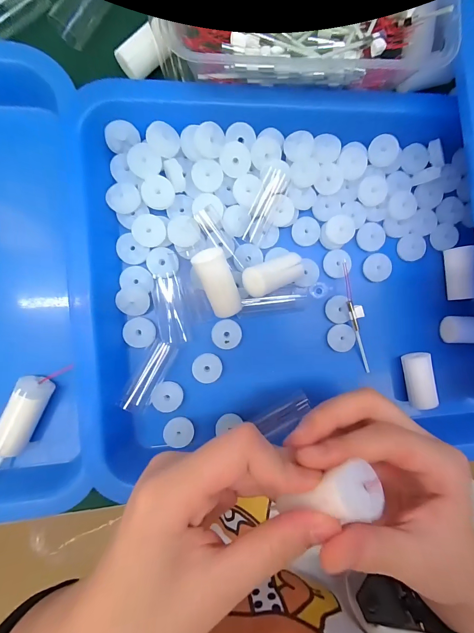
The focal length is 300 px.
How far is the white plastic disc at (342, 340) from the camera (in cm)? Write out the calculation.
Edges: (326, 339), (355, 339)
Real size ≈ 2.3 cm
Size in the image = 355 − 326 = 29 px
Depth = focal length × real size / size in the image = 300 × 2.3 / 29 = 23.8 cm
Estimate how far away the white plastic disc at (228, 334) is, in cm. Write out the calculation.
Edges: (211, 334), (242, 334)
Real size ≈ 2.3 cm
Size in the image = 242 − 211 = 31 px
Depth = focal length × real size / size in the image = 300 × 2.3 / 31 = 22.3 cm
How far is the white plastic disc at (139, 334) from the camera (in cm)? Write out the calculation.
Edges: (122, 332), (156, 332)
Real size ≈ 2.4 cm
Size in the image = 156 − 122 = 34 px
Depth = focal length × real size / size in the image = 300 × 2.4 / 34 = 21.2 cm
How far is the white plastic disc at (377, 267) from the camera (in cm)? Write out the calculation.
Edges: (362, 267), (392, 267)
Real size ≈ 2.3 cm
Size in the image = 392 − 362 = 30 px
Depth = focal length × real size / size in the image = 300 × 2.3 / 30 = 23.0 cm
